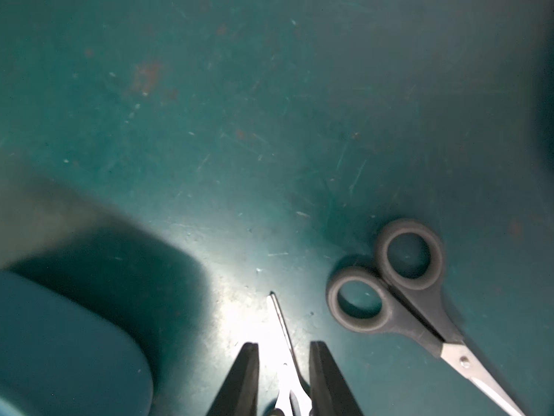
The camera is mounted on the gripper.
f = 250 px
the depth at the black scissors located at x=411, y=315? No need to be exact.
About 5 in.

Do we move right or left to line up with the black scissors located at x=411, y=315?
Right.

